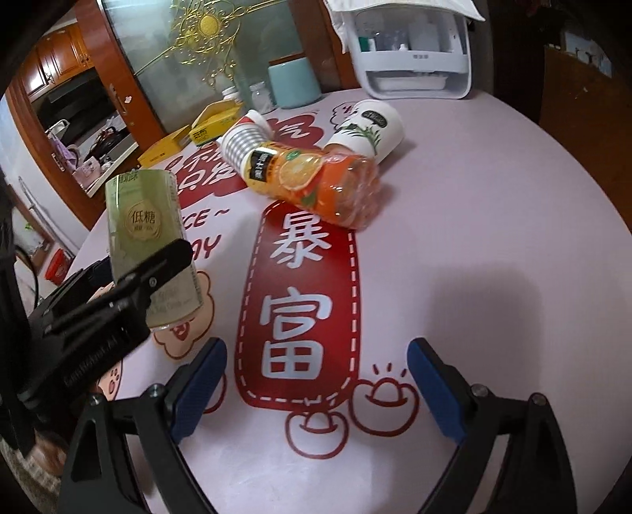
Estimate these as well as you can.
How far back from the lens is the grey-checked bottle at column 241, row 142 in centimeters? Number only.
25.6
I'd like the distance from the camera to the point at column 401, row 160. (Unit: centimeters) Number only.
26.0
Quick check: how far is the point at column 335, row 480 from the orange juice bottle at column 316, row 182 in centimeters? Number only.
20.5
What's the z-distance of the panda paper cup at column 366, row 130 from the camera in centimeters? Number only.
21.0
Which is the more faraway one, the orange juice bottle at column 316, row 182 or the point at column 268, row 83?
point at column 268, row 83
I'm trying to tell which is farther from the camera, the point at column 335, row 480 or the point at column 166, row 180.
point at column 166, row 180
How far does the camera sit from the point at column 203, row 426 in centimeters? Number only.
13.9
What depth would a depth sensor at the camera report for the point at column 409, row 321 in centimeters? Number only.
15.3
